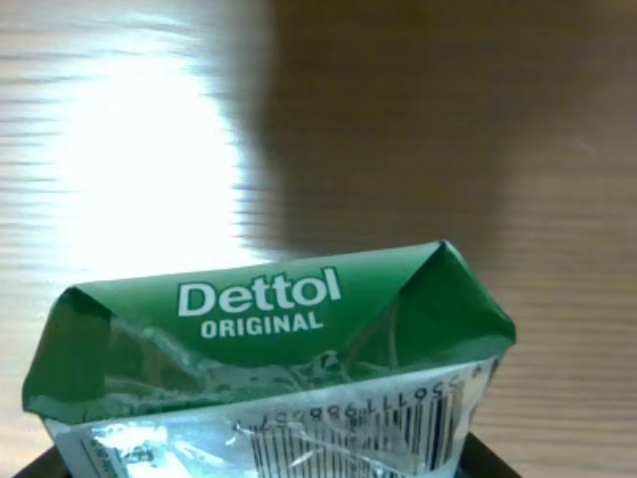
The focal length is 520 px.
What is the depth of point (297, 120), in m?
0.119
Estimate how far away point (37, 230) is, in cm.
14.3
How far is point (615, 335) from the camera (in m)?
0.155
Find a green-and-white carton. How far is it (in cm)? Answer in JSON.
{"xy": [254, 395], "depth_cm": 5.8}
